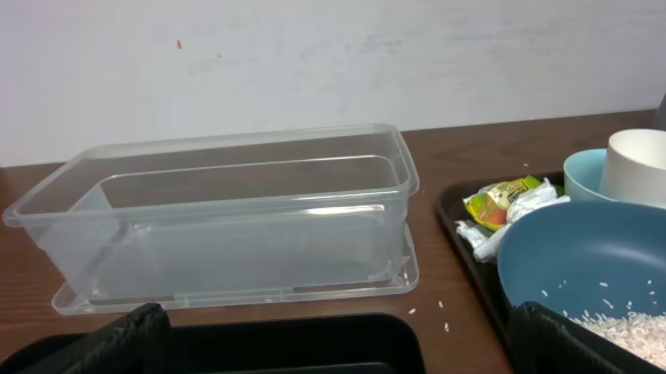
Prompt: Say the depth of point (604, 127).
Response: 57.0 cm.

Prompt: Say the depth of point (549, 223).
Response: 31.9 cm.

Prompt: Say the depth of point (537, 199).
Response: 35.0 cm.

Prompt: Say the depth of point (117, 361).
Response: 7.7 cm.

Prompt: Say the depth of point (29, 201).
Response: 29.7 cm.

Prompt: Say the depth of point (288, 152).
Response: 38.0 cm.

